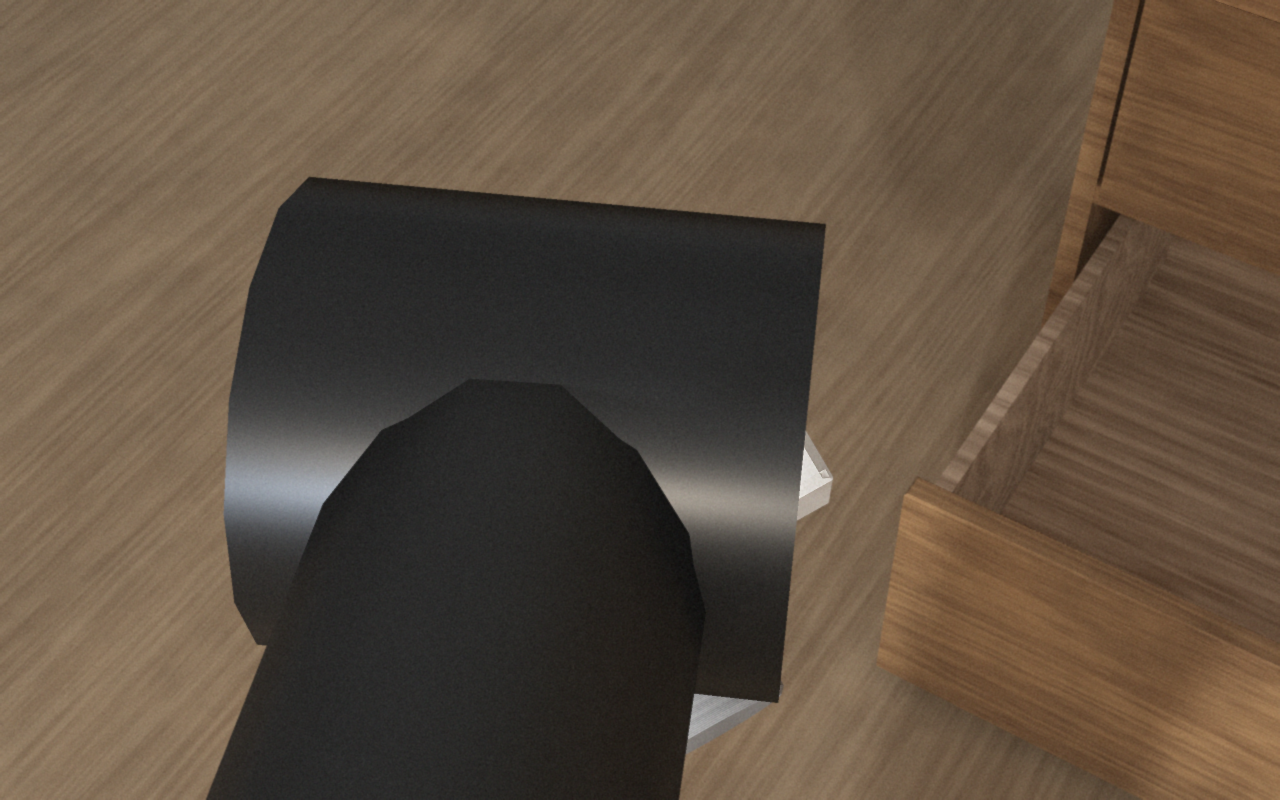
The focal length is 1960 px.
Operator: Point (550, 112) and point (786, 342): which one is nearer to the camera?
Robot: Point (786, 342)
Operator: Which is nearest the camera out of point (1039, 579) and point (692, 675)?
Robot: Point (692, 675)
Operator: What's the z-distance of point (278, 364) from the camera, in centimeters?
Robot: Roughly 34.7 cm
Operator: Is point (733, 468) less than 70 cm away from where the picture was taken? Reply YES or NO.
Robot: YES
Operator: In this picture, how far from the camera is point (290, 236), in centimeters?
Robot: Roughly 36.0 cm
